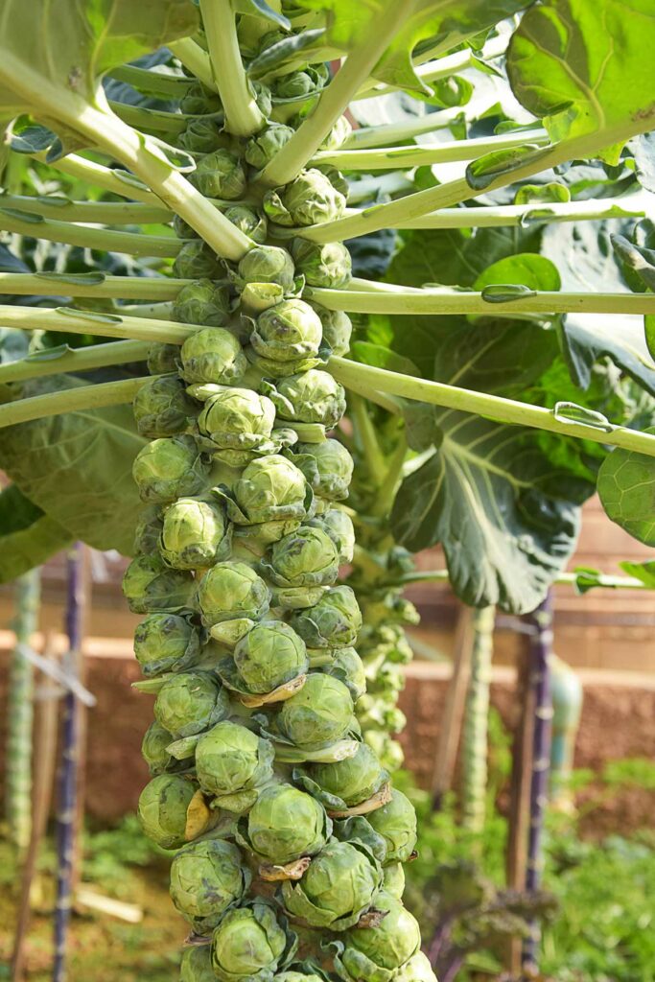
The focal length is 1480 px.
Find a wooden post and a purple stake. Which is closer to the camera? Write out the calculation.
Wooden post: at (453, 708), depth ~ 225.7 cm
Purple stake: at (539, 761), depth ~ 175.8 cm
Comparison: 175.8 < 225.7
Closer to the camera: purple stake
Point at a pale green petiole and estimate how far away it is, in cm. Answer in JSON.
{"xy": [427, 151], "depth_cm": 82.2}
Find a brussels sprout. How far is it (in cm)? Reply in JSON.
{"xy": [334, 887], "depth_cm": 68.6}
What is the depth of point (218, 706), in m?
0.712
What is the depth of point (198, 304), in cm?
76.6
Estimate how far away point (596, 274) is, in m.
0.990
